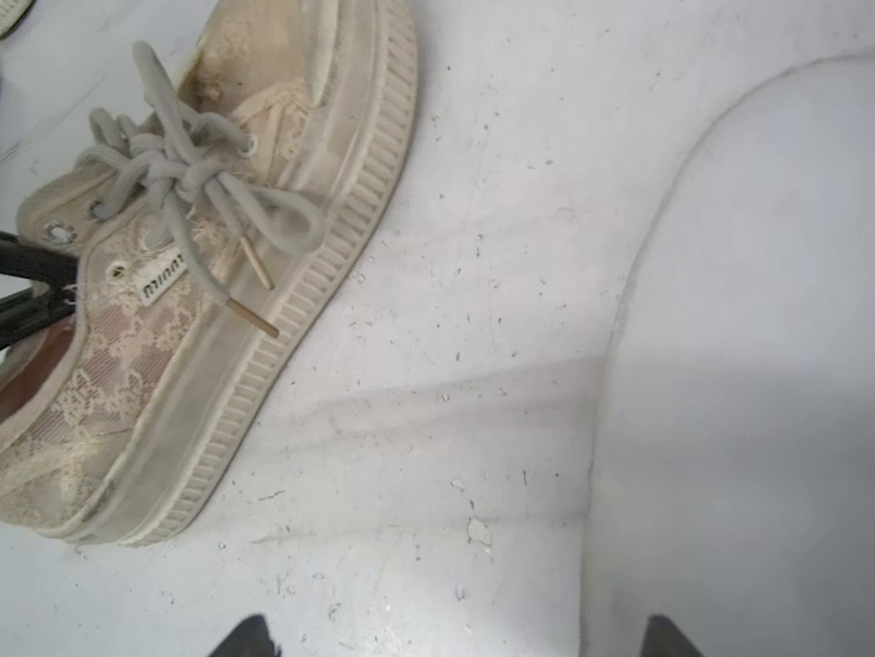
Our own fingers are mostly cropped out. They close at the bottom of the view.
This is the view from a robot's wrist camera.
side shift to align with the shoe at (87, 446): 13 cm to the left
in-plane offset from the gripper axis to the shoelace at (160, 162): 10 cm to the left, then 6 cm up
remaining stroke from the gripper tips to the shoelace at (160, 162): 12 cm
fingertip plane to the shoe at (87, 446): 8 cm
